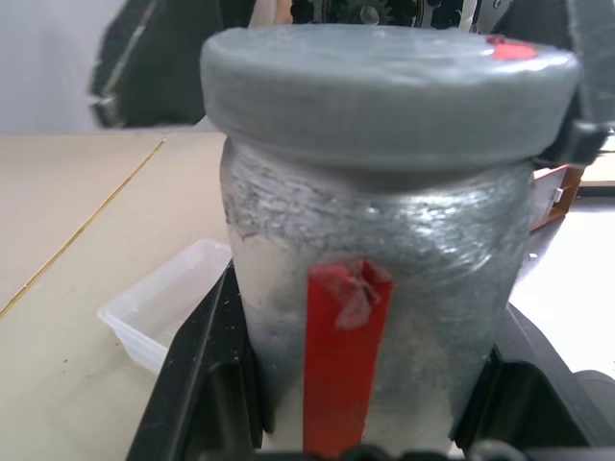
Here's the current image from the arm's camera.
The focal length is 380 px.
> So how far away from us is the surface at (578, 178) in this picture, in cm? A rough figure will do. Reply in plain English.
The surface at (578, 178) lies at roughly 42 cm from the camera.
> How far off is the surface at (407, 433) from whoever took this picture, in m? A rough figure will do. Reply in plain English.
Measured from the camera, the surface at (407, 433) is 0.06 m away.
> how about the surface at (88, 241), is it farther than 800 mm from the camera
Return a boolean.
false
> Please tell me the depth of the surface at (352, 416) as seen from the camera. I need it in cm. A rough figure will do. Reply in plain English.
The surface at (352, 416) lies at roughly 6 cm from the camera.
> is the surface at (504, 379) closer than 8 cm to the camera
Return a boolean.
true
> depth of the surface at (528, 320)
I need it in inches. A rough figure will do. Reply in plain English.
Seen from the camera, the surface at (528, 320) lies at a depth of 3 in.
